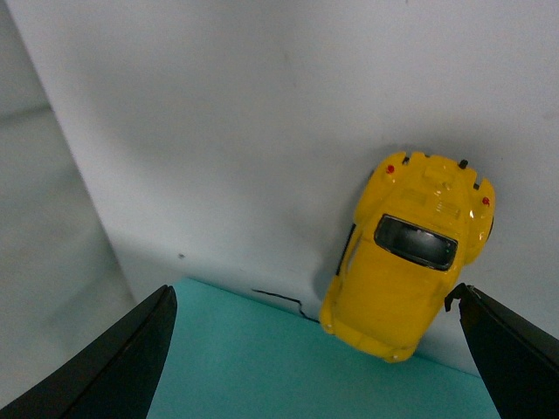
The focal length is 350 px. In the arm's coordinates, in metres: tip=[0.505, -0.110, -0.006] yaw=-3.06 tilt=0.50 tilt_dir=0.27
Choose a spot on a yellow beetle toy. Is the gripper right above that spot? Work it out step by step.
Yellow beetle toy: at (410, 257)
Going straight down, the gripper lands at: (349, 225)
Gap right in the picture ≈ 0.024 m
Gap up in the picture ≈ 0.002 m
Picture right, in the arm's axes = (cos(yaw), sin(yaw)) = (cos(-3.06), sin(-3.06)) = (-0.997, -0.082)
Picture up, in the arm's axes = (-sin(yaw), cos(yaw)) = (0.082, -0.997)
Move = gap right * picture right + gap up * picture up = 0.024 * (-0.997, -0.082) + 0.002 * (0.082, -0.997) = (-0.024, -0.004) m
New position = tip + move = (0.505, -0.110) + (-0.024, -0.004) = (0.481, -0.114) m
Length of the move = sqrt((-0.024)^2 + (-0.004)^2) = 0.024 m
Lined up (within 0.02 m)? 0.024 >= 0.02, so no
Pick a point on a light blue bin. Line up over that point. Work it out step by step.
Light blue bin: at (288, 367)
Going straight down, the gripper lands at: (349, 225)
Gap right in the picture ≈ -0.014 m
Gap up in the picture ≈ -0.087 m
Picture right, in the arm's axes = (cos(yaw), sin(yaw)) = (cos(-3.06), sin(-3.06)) = (-0.997, -0.082)
Picture up, in the arm's axes = (-sin(yaw), cos(yaw)) = (0.082, -0.997)
Move = gap right * picture right + gap up * picture up = -0.014 * (-0.997, -0.082) + (-0.087) * (0.082, -0.997) = (0.007, 0.088) m
New position = tip + move = (0.505, -0.110) + (0.007, 0.088) = (0.512, -0.022) m
Length of the move = sqrt(0.007^2 + 0.088^2) = 0.088 m
Lined up before the move (within 0.02 m)? 0.088 >= 0.02, so no
